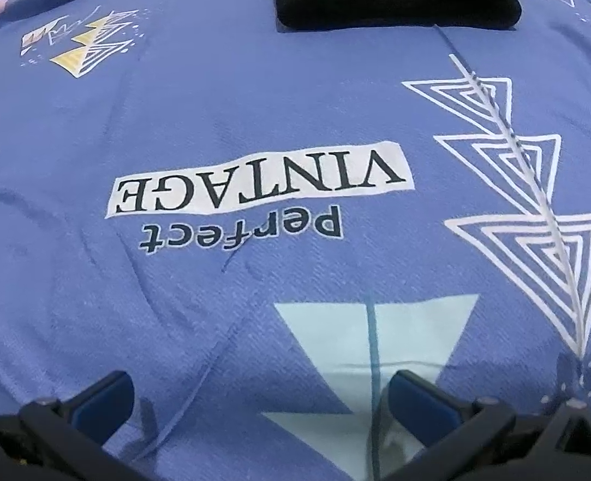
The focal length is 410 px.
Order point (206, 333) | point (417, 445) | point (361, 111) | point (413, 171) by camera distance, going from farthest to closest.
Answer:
point (361, 111)
point (413, 171)
point (206, 333)
point (417, 445)

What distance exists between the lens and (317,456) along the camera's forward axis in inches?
5.38

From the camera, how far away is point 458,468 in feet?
0.210

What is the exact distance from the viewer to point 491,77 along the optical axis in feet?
0.776

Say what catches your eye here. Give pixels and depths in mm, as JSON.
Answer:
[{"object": "blue patterned bedsheet", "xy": [201, 112], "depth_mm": 241}]

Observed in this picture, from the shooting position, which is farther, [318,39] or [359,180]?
[318,39]

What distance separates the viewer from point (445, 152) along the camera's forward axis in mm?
201

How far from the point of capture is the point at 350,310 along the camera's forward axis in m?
0.157

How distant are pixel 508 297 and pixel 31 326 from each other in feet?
0.716

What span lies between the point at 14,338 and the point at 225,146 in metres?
0.152

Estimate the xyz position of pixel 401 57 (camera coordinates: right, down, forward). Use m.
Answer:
(0.075, -0.128, 0.259)

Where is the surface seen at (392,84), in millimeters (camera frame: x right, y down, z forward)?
(61, -98, 240)

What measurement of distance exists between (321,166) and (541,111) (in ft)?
0.487

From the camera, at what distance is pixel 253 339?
0.502 ft

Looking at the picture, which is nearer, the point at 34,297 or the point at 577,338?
the point at 577,338

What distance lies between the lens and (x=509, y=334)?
0.483 ft

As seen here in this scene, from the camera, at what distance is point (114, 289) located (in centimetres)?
17.1

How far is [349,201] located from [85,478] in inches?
6.22
